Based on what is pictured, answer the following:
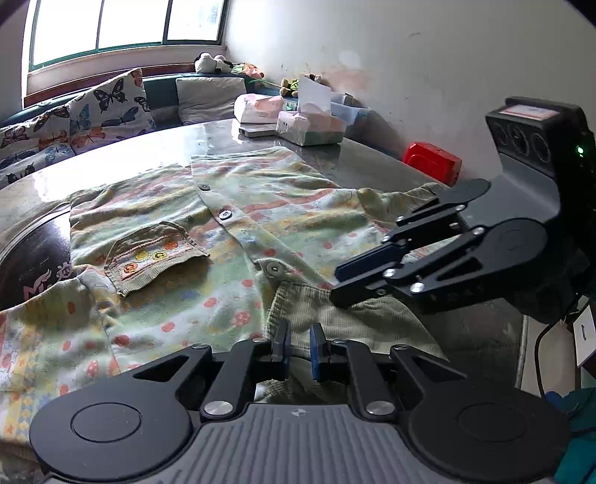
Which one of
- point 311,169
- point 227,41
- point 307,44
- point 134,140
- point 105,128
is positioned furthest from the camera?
point 227,41

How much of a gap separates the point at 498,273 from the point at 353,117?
1.783 m

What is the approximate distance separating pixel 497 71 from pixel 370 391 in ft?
6.234

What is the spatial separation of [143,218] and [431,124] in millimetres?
1800

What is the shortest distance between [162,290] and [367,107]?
1.987 metres

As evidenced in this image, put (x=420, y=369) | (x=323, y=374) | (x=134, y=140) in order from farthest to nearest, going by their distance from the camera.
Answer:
(x=134, y=140) → (x=323, y=374) → (x=420, y=369)

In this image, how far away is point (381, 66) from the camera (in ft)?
4.919

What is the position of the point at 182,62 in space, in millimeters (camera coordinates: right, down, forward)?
(-1158, -1966, 2013)

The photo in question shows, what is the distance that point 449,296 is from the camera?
134mm

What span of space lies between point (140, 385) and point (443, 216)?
0.668ft

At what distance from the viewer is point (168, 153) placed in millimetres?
393

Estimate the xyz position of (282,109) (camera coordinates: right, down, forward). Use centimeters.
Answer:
(-4.2, -37.0, 60.0)

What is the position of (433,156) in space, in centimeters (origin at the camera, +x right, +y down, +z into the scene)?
(71.6, -56.6, 128.1)

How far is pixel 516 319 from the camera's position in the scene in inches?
8.94

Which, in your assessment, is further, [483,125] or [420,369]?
[483,125]

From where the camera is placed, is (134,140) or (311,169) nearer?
(311,169)

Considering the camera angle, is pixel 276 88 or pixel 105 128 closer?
pixel 105 128

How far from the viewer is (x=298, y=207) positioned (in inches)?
11.79

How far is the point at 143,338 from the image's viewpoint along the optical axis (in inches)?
5.89

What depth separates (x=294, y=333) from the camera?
0.168 metres

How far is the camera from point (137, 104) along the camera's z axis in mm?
1363

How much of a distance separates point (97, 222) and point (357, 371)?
0.293 metres

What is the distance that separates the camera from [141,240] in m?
0.222
